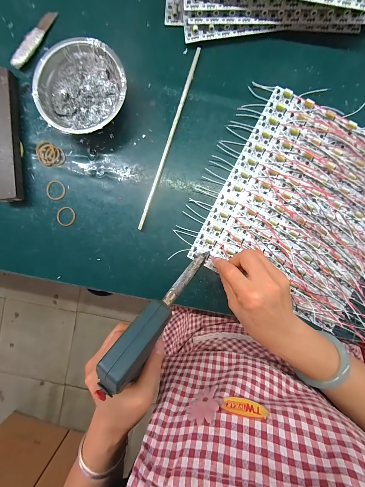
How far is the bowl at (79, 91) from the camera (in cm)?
28.5
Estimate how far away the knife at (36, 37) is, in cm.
30.0
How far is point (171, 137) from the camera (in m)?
0.293
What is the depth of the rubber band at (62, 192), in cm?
30.8
